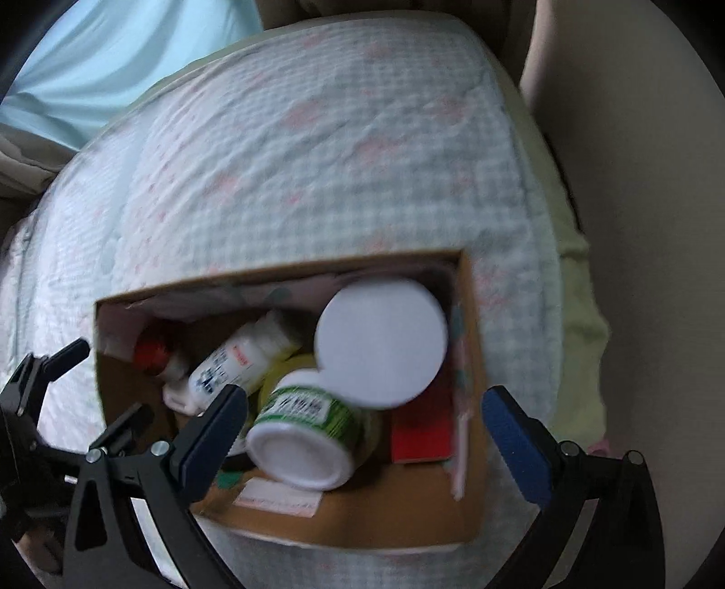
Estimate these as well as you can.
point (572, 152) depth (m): 0.331
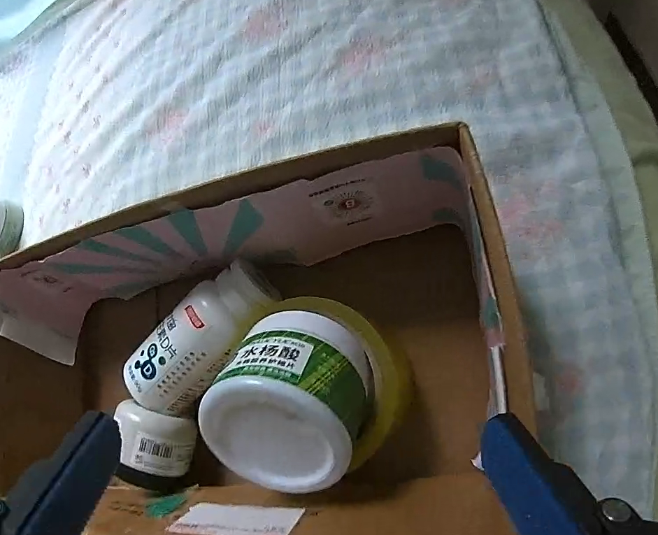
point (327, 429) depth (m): 0.158
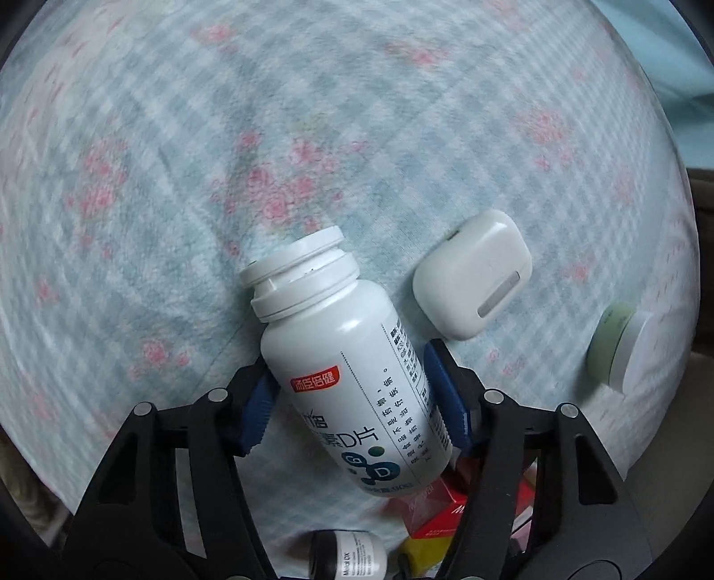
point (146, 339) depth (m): 0.082
